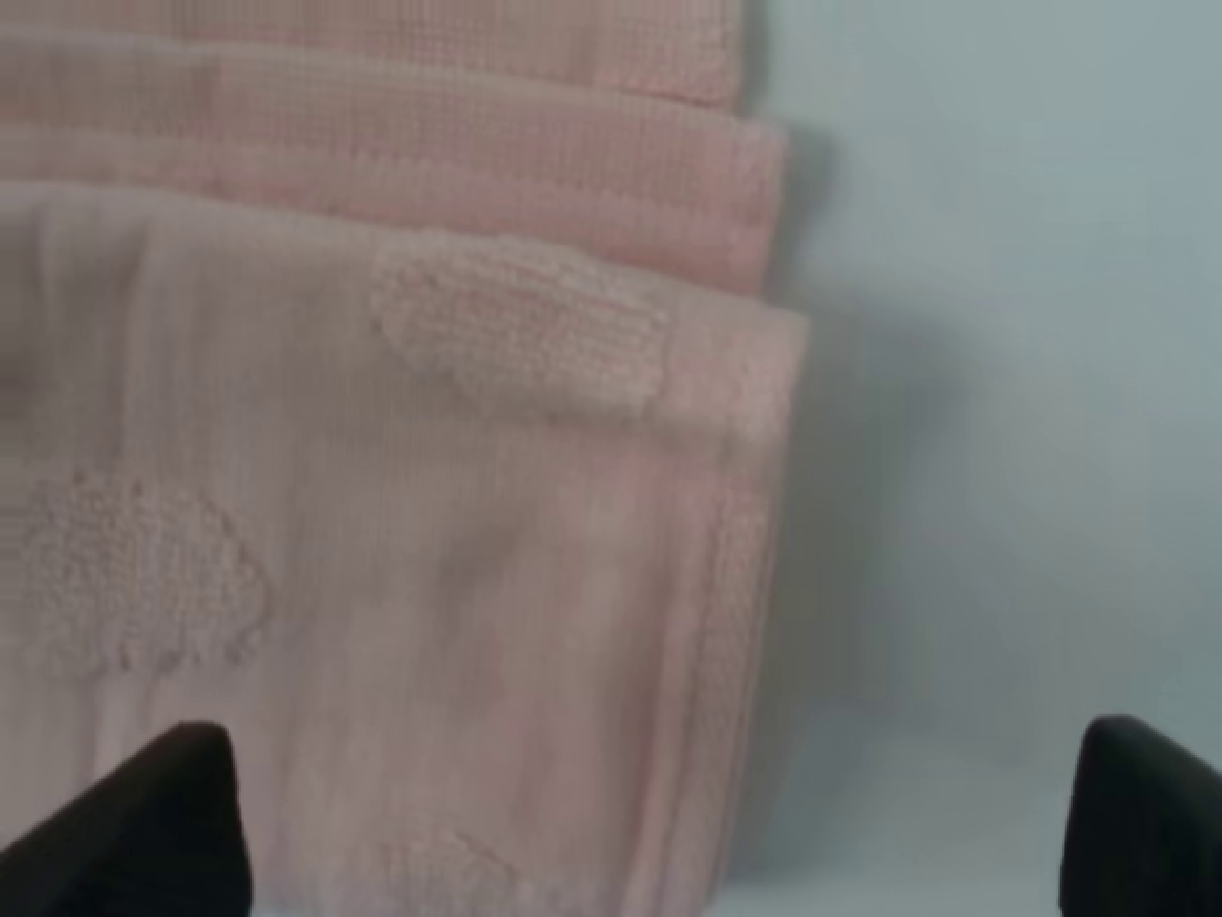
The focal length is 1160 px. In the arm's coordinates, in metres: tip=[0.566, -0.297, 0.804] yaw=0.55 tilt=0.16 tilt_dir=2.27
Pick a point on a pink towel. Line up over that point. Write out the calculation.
Pink towel: at (409, 507)
Spot straight below the gripper: (628, 574)
Error right in the picture ~ -0.033 m
Error up in the picture ~ 0.009 m
Picture right, in the arm's axes = (cos(yaw), sin(yaw)) = (cos(0.55), sin(0.55)) = (0.853, 0.523)
Picture up, in the arm's axes = (-sin(yaw), cos(yaw)) = (-0.523, 0.853)
Move = error right * picture right + error up * picture up = -0.033 * (0.853, 0.523) + 0.009 * (-0.523, 0.853) = (-0.033, -0.010) m
New position = tip + move = (0.566, -0.297) + (-0.033, -0.010) = (0.533, -0.307) m
Length of the move = sqrt((-0.033)**2 + (-0.010)**2) = 0.034 m
Lined up before the move (within 0.02 m)? 0.034 >= 0.02, so no
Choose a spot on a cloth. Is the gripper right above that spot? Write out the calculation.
Cloth: at (642, 182)
Spot straight below the gripper: (628, 574)
Error right in the picture ~ 0.002 m
Error up in the picture ~ 0.057 m
Picture right, in the arm's axes = (cos(yaw), sin(yaw)) = (cos(0.55), sin(0.55)) = (0.853, 0.523)
Picture up, in the arm's axes = (-sin(yaw), cos(yaw)) = (-0.523, 0.853)
Move = error right * picture right + error up * picture up = 0.002 * (0.853, 0.523) + 0.057 * (-0.523, 0.853) = (-0.028, 0.050) m
New position = tip + move = (0.566, -0.297) + (-0.028, 0.050) = (0.538, -0.247) m
Length of the move = sqrt((-0.028)**2 + 0.050**2) = 0.057 m
Lined up (within 0.02 m)? 0.057 >= 0.02, so no
